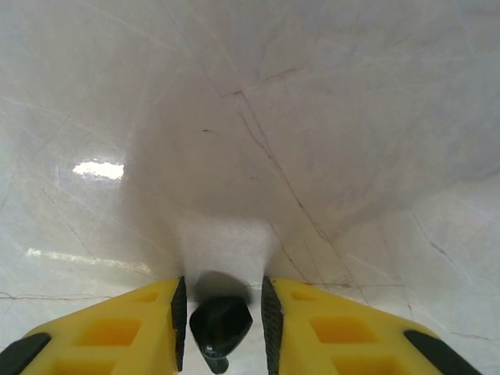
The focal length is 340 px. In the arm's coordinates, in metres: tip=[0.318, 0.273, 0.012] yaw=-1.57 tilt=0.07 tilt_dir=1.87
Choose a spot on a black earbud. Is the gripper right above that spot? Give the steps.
Black earbud: at (220, 323)
Spot straight below the gripper: (223, 295)
Error right in the picture ≈ -0.001 m
Error up in the picture ≈ -0.005 m
Picture right, in the arm's axes = (cos(yaw), sin(yaw)) = (cos(-1.57), sin(-1.57)) = (0.001, -1.000)
Picture up, in the arm's axes = (-sin(yaw), cos(yaw)) = (1.000, 0.001)
Move = error right × picture right + error up × picture up = -0.001 × (0.001, -1.000) + (-0.005) × (1.000, 0.001) = (-0.005, 0.001) m
Target = tip + move = (0.318, 0.273) + (-0.005, 0.001) = (0.313, 0.274) m
Length of the move = √((-0.005)² + 0.001²) = 0.005 m
Lined up (within 0.02 m)? 0.005 < 0.02, so yes
